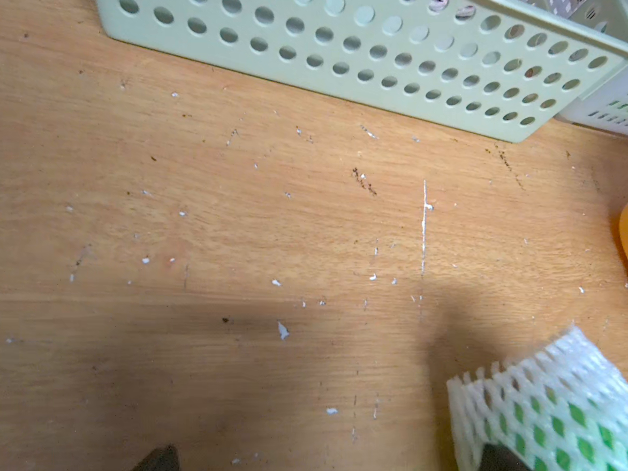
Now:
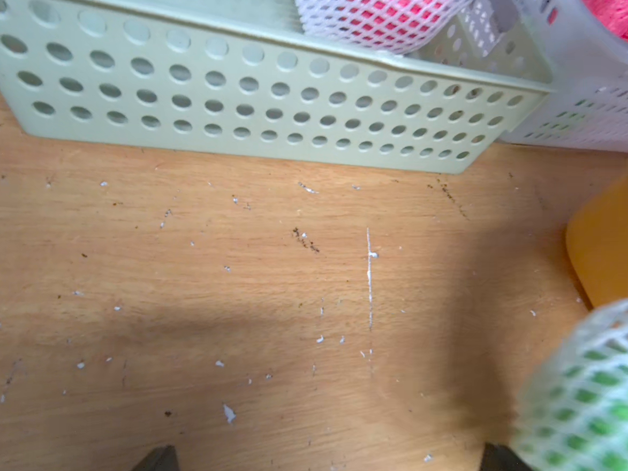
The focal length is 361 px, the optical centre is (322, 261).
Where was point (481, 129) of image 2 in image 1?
[553, 93]
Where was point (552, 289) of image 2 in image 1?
[601, 270]
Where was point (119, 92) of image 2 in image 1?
out of view
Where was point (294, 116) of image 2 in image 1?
[371, 49]
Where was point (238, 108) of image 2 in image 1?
[318, 32]
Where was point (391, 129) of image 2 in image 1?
[463, 79]
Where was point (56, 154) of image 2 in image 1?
[131, 59]
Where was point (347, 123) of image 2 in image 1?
[422, 65]
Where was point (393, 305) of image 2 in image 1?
[445, 258]
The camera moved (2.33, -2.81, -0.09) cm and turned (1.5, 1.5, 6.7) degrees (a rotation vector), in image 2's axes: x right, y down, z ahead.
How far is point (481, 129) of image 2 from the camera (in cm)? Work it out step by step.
Same point in image 1: (553, 93)
Lens distortion: small, but non-square pixels can throw off triangulation
Estimated depth ≈ 22.1 cm
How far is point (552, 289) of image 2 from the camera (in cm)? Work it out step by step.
Same point in image 1: (601, 270)
Lens distortion: small
With the camera's turn undone = (601, 270) rotated by (-1.5, -1.5, -6.7) degrees = (586, 248)
Disparity in y = 248 − 289 = -41 px
Pixels from centre = 248 − 261 = -13 px
Depth = (focal length × move down − pixels from centre × move ahead) / disparity = (361 × (-2.81) − (-13) × (-0.09)) / (-41) = (-1014.41 − 1.17) / (-41) = -1015.58 / (-41) = 24.8 cm
